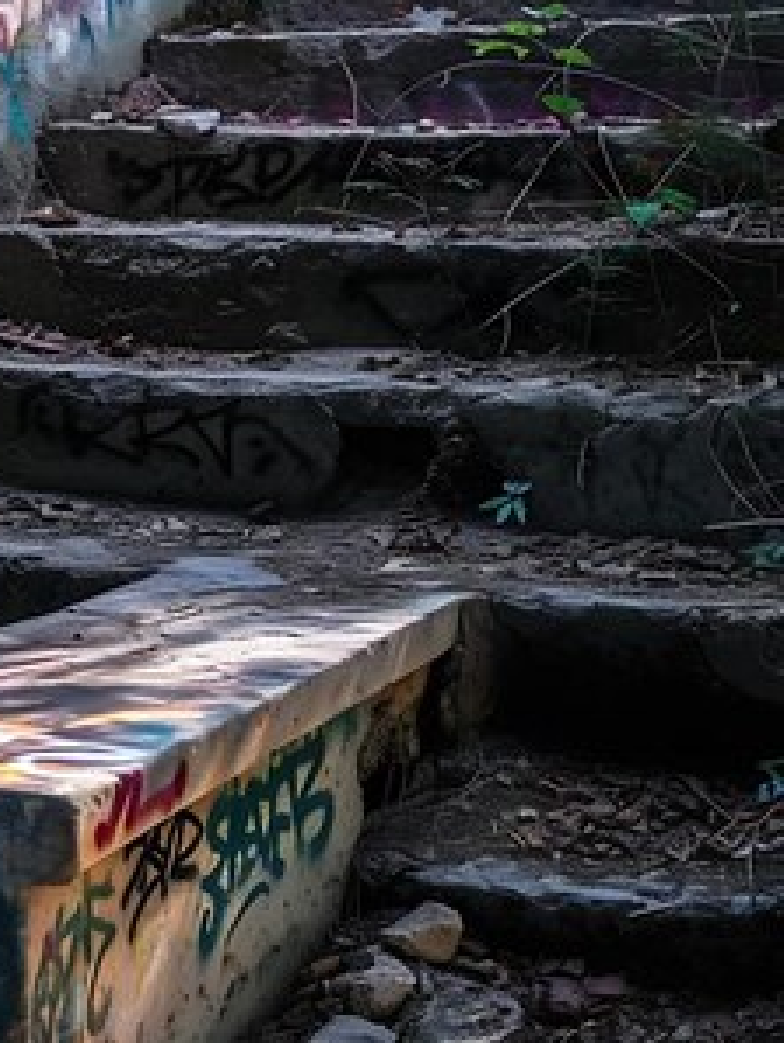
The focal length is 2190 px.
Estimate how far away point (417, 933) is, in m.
3.129
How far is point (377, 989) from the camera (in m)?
3.016
